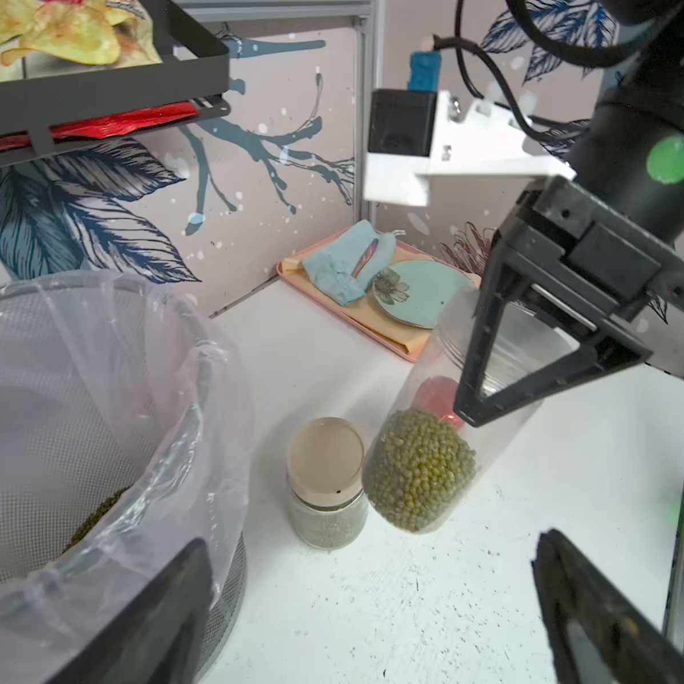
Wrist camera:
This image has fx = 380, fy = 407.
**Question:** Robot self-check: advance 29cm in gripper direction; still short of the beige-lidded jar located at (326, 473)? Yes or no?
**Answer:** No.

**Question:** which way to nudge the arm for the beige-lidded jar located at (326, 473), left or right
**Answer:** Left.

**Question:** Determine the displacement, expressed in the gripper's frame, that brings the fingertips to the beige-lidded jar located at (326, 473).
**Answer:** Left by 1in / down by 7in / forward by 8in.

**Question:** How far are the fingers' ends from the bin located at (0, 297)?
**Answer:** About 13in.

